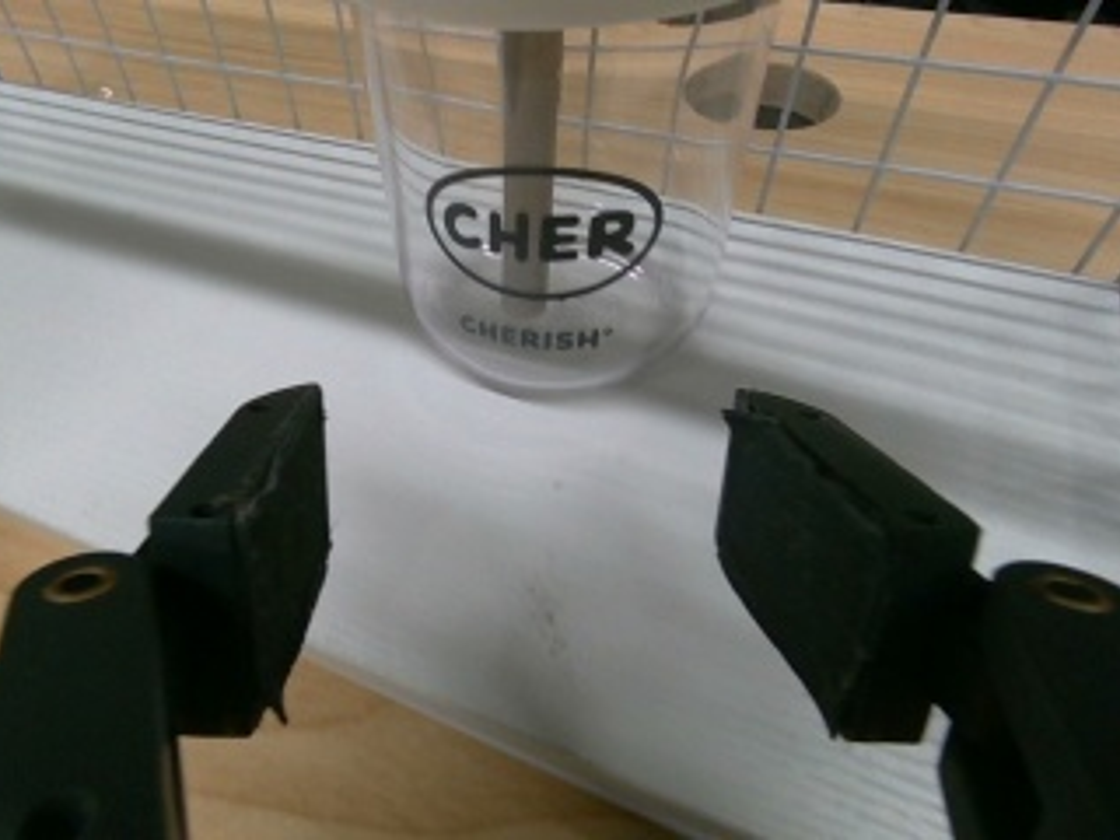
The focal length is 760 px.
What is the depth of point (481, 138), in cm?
11.7
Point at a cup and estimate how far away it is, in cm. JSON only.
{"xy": [565, 106], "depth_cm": 11.0}
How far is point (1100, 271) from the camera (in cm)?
20.5
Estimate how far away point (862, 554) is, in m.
0.074
